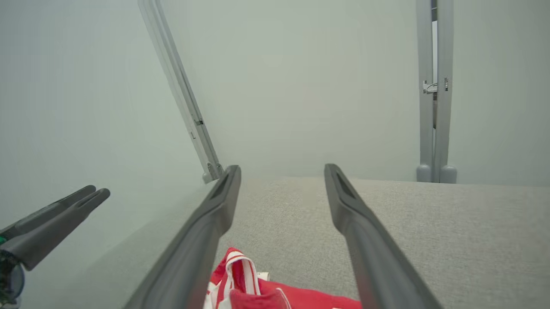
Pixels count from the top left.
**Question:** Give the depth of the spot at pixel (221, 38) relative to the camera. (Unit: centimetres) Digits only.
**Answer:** 85.3

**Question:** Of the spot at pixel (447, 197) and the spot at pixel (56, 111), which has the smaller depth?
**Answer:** spot at pixel (447, 197)

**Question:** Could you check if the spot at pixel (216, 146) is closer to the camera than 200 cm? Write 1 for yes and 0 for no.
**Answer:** 1

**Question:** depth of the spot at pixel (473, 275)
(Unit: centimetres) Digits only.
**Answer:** 21.0

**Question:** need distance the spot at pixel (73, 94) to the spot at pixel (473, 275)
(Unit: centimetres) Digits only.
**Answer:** 100.7

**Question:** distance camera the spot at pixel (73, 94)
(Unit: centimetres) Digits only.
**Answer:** 65.1

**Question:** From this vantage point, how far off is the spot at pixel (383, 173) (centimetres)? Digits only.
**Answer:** 75.8

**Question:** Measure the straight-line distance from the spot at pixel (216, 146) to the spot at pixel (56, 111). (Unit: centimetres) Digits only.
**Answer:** 65.5

